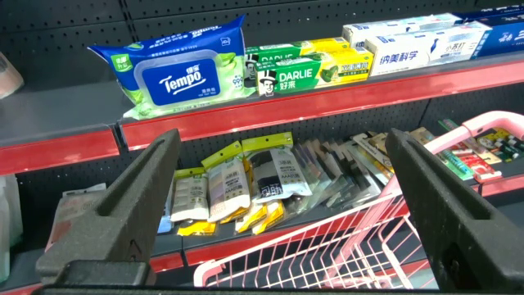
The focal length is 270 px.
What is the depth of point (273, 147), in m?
0.825
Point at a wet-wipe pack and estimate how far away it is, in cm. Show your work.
Location: (178, 70)
Edge pixels: (118, 82), (243, 57)
Span in the image = √((243 - 118)² + (82 - 57)²) = 127 px
True span ≈ 17.3 cm
Distance from the camera = focal length · true span / span in the image = 270 · 17.3 / 127 = 36.8 cm
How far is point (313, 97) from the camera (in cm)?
45.1
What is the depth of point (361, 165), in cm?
84.5
